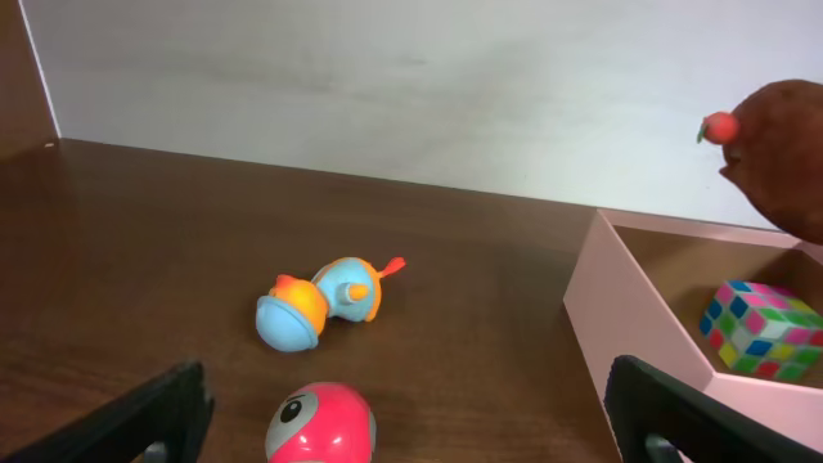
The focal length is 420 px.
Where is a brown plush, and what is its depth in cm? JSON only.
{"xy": [773, 154], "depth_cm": 27.0}
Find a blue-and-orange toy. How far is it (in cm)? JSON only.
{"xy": [341, 295], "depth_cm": 32.9}
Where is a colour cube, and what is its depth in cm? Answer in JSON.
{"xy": [761, 327], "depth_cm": 32.2}
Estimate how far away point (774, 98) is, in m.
0.269
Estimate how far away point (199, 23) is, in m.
0.546
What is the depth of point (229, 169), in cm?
60.1
